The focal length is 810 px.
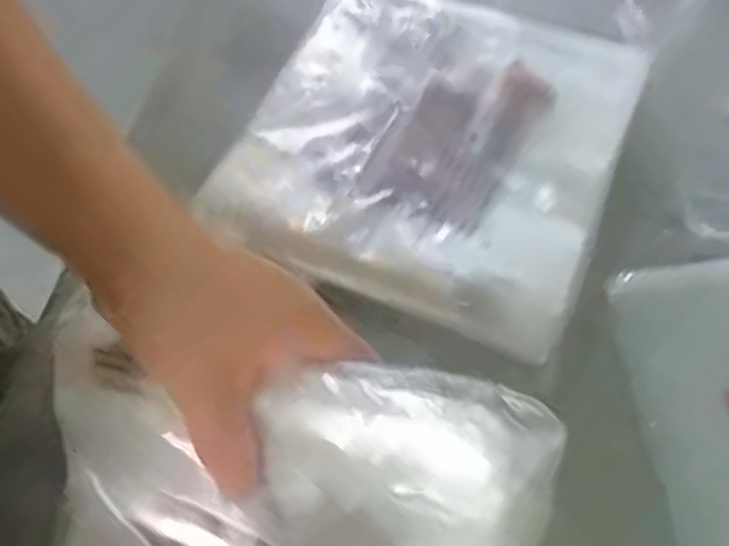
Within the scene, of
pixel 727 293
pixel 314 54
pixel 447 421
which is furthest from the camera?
pixel 314 54

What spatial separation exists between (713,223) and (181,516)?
0.975ft

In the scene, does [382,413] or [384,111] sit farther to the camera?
[384,111]

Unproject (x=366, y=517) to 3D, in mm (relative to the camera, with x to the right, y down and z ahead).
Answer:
(1, 88, 292)

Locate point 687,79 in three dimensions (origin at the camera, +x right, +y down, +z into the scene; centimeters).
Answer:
(18.2, -10.8, 45.4)

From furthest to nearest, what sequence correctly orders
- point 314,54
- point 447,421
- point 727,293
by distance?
point 314,54 > point 727,293 > point 447,421

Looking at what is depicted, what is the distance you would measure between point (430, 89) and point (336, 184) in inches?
3.10

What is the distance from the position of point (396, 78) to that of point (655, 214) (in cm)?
15.5

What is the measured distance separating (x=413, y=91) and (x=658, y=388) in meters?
0.20

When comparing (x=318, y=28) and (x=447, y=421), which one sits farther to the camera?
(x=318, y=28)

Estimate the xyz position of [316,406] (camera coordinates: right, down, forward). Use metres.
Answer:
(-0.017, 0.047, 0.286)

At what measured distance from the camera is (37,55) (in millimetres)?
287

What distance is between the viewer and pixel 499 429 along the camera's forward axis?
27.2 centimetres

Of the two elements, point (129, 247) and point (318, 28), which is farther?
point (318, 28)

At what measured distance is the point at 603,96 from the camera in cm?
44.1

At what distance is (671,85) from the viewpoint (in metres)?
0.46

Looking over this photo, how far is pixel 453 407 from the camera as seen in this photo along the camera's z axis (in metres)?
0.28

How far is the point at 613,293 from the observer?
40.9 centimetres

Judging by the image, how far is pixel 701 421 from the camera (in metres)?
0.37

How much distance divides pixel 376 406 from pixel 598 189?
0.635 ft

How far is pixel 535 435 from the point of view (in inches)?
10.53

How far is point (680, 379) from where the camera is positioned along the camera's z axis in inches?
15.07

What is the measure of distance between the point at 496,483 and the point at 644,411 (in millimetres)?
143
